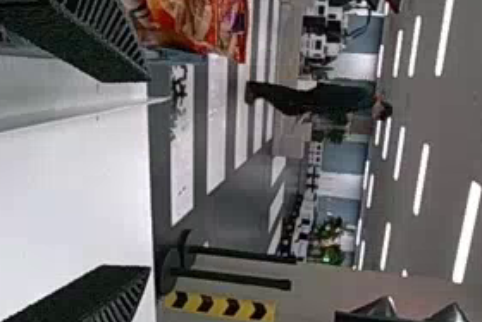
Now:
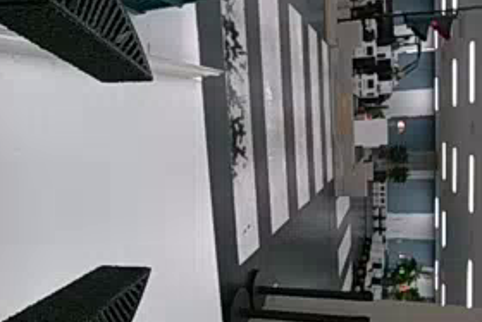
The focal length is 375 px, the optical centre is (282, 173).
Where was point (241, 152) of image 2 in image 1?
[181, 114]
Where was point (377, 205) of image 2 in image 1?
[312, 164]
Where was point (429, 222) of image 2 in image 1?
[358, 183]
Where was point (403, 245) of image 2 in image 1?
[332, 203]
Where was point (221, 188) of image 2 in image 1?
[159, 151]
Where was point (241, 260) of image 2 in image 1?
[174, 221]
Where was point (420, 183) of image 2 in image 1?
[355, 145]
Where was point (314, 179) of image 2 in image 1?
[252, 140]
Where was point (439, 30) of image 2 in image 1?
[390, 2]
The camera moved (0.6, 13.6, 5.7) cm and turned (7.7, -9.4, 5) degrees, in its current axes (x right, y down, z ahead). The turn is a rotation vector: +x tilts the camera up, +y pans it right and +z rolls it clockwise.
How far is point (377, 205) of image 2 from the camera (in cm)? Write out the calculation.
In image 1: (312, 164)
Lens distortion: small
Corrected for the turn = (312, 164) rotated by (-7.7, 9.4, -5) degrees = (377, 210)
Shift in y = 210 - 205 = 5 px, too small to triangulate
Estimated depth ~ 1366.7 cm
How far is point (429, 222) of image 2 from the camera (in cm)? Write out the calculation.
In image 1: (358, 183)
Lens distortion: small
Corrected for the turn = (358, 183) rotated by (-7.7, 9.4, -5) degrees = (429, 226)
Shift in y = 226 - 222 = 4 px, too small to triangulate
Estimated depth ~ 1312.5 cm
